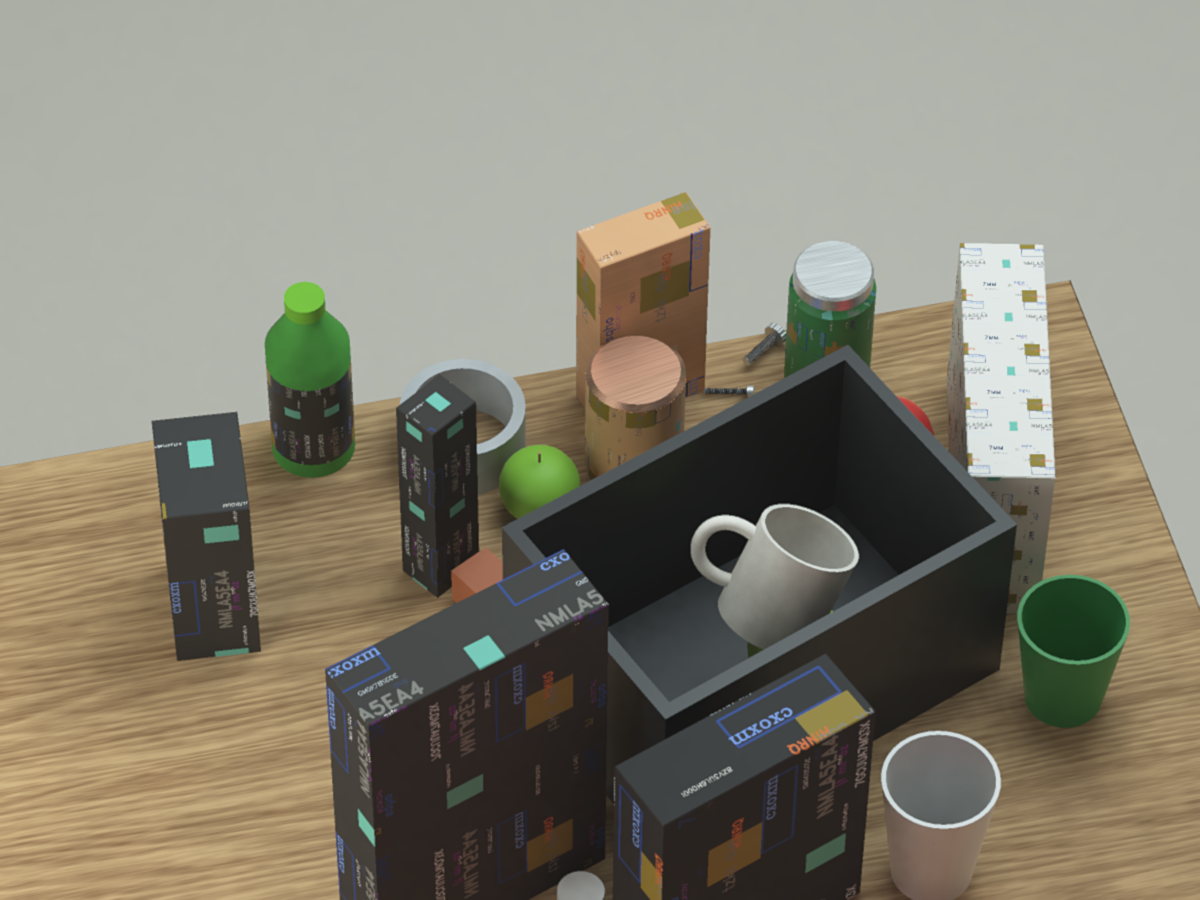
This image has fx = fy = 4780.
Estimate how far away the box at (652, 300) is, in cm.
361.2
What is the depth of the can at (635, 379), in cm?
351.6
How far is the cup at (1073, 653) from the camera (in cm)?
348.2
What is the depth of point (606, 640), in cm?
316.9
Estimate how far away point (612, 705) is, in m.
3.31
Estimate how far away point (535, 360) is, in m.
4.54
